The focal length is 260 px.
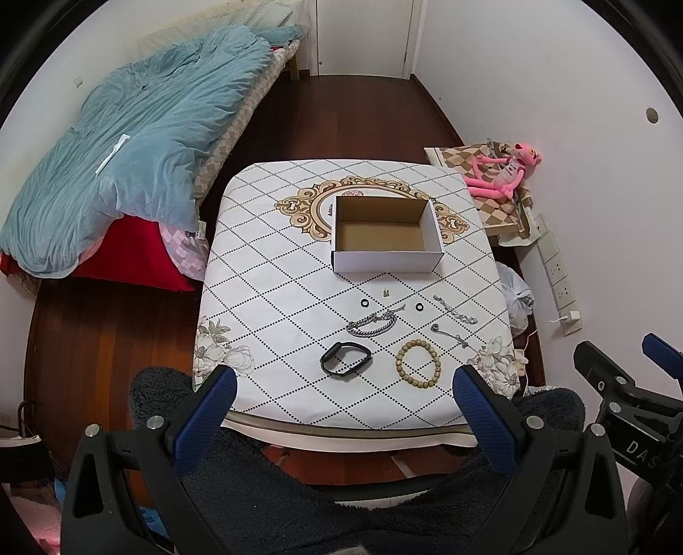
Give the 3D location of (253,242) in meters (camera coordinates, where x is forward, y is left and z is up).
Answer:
(0.488, 0.174, 0.093)

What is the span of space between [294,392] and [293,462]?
493 mm

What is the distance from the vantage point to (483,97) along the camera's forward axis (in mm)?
934

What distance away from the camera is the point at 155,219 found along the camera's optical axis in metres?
0.463

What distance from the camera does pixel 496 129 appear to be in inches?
35.79

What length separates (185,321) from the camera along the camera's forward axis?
88.6 centimetres

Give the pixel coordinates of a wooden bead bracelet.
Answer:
[418,363]

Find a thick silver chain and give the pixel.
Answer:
(370, 327)

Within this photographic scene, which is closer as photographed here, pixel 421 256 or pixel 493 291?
pixel 421 256

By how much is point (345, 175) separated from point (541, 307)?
2.720 feet

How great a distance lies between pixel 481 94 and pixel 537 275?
38.22 inches

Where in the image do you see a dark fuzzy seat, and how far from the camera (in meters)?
(298, 490), 0.291 meters

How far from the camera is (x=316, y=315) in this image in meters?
0.429

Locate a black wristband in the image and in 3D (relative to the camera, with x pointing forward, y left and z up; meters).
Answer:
(345, 357), at (0.401, -0.005, -0.106)

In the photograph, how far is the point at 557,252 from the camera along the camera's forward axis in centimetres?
67.1

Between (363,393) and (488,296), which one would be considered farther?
(488,296)

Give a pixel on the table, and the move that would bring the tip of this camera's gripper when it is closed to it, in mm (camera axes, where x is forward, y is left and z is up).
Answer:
(265, 299), offset (309, 133, 19)

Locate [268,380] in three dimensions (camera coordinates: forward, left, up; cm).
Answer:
(38.2, 11.6, -14.1)

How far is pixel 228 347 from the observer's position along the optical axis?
1.315 ft

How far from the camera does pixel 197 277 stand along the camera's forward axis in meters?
0.655

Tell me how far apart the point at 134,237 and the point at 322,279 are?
0.532m

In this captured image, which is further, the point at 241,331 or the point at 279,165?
the point at 279,165

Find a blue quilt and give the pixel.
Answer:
[127,141]
